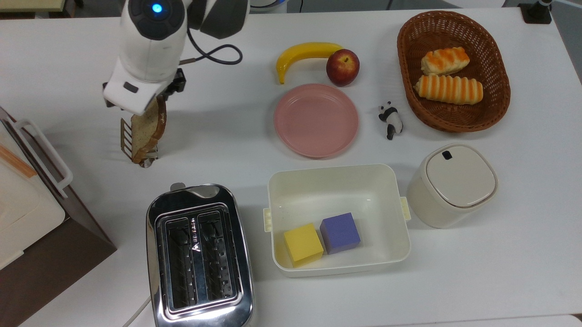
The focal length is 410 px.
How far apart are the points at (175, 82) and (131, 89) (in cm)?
15.4
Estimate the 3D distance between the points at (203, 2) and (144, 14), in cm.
10.6
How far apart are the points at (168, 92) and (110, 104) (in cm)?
10.5
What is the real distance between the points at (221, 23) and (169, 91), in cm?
24.2
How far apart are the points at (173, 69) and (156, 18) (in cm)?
12.1
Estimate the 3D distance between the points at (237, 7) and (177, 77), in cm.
21.9
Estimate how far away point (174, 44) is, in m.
0.54
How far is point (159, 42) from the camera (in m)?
0.52
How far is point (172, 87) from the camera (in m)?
0.80
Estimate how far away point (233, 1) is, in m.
0.59
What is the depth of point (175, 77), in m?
0.76
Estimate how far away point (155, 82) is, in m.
0.63
